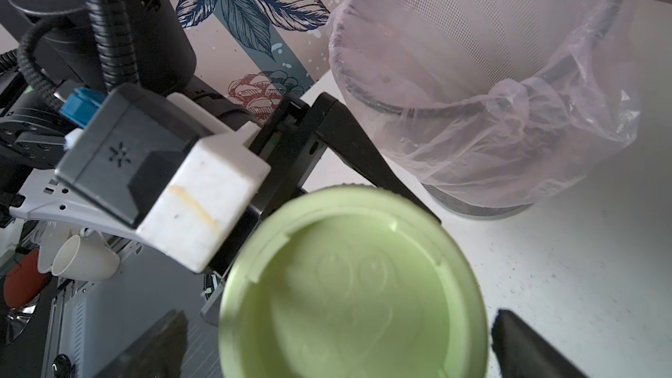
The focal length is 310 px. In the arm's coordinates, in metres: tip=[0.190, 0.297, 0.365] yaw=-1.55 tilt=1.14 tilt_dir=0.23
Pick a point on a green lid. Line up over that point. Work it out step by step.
Green lid: at (352, 307)
Going straight down, the gripper lands at: (341, 327)
Error right in the image ≈ 0.004 m
Error up in the image ≈ 0.005 m
Image right, in the arm's axes = (cos(yaw), sin(yaw)) = (cos(-1.55), sin(-1.55)) = (0.021, -1.000)
Image up, in the arm's axes = (-sin(yaw), cos(yaw)) = (1.000, 0.021)
Move = error right × image right + error up × image up = 0.004 × (0.021, -1.000) + 0.005 × (1.000, 0.021) = (0.005, -0.004) m
New position = tip + move = (0.190, 0.297) + (0.005, -0.004) = (0.195, 0.293) m
Length of the move = √(0.005² + (-0.004)²) = 0.006 m
Lined up already (within 0.02 m)? 0.006 < 0.02, so yes
